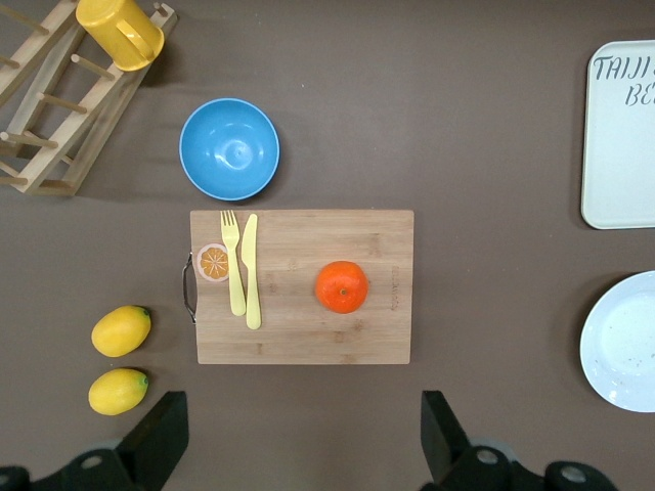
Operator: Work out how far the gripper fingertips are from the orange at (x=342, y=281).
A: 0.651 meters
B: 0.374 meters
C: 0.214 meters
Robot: B
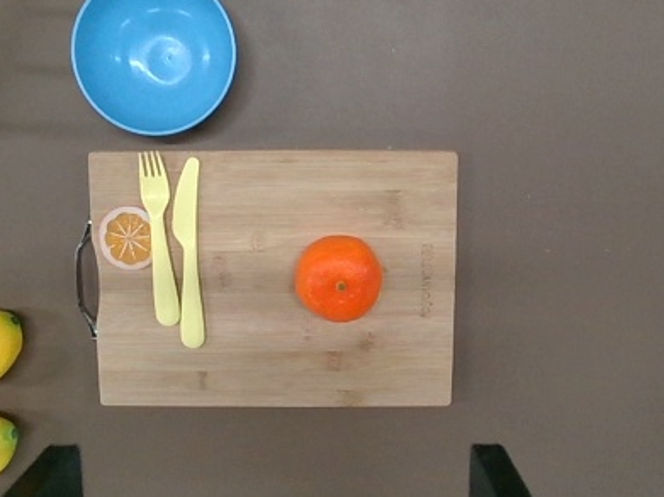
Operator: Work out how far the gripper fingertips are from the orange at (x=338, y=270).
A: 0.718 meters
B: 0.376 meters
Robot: B
